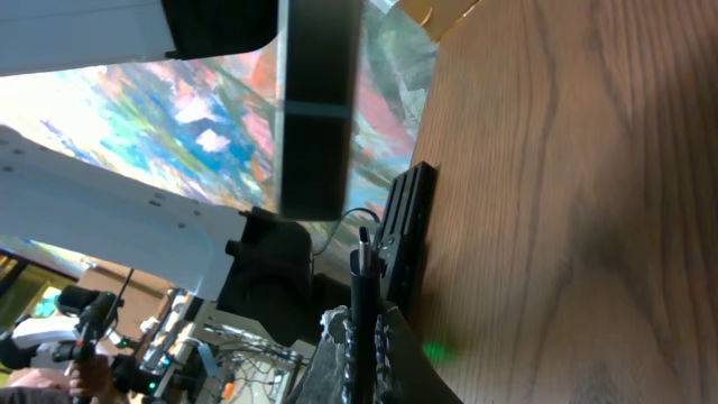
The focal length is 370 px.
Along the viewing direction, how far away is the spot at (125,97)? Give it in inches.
Close to 46.2 inches.
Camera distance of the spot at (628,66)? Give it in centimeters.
Estimated at 27.4 centimeters.
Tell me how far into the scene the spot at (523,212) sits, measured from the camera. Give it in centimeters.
I'd say 29.0 centimeters.
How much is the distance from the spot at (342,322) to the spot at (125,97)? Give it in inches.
I get 53.9 inches.
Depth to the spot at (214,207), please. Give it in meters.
It's roughly 0.295 meters from the lens.
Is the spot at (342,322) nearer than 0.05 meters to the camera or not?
No.
